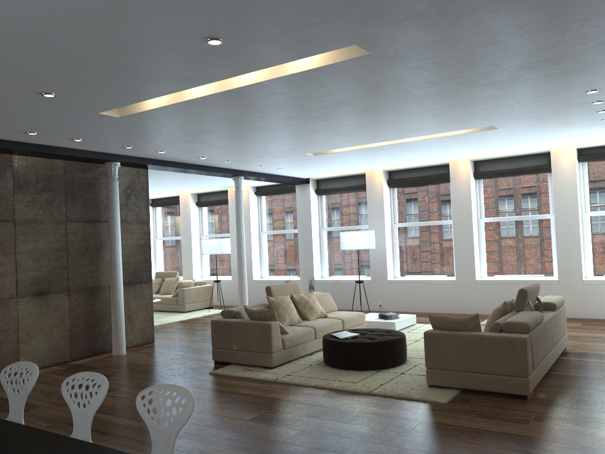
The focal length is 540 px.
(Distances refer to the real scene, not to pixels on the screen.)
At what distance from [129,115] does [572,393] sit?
5.25 m

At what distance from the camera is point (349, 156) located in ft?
30.8

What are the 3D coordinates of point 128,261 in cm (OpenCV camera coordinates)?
(-279, 55, 870)

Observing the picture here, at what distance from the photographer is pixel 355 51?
4284 millimetres

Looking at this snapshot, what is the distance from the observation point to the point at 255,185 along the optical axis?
13.5 meters

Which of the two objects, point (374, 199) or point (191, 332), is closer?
point (191, 332)

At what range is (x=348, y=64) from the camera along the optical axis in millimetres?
4428

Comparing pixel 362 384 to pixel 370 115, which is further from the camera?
pixel 370 115

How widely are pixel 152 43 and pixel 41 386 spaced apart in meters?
4.63

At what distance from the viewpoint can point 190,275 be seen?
14.7 m

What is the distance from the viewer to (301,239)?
12.7 metres

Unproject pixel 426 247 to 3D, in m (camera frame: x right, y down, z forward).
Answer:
(2.59, 0.44, 11.38)

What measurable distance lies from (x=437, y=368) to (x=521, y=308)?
4.21ft

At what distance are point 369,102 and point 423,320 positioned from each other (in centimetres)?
552

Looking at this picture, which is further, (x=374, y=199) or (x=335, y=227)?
(x=335, y=227)

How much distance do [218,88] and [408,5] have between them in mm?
2237

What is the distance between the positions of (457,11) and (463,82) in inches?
67.0

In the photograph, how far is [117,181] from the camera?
27.0ft

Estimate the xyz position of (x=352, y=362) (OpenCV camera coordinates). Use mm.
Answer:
(593, 1591, 6424)

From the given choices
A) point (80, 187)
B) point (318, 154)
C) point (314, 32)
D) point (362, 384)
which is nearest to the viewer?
point (314, 32)

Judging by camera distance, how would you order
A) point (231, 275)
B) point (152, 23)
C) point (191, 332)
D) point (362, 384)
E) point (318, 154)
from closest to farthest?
point (152, 23) < point (362, 384) < point (318, 154) < point (191, 332) < point (231, 275)

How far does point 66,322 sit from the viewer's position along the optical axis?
7.74m

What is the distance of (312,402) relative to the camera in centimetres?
534
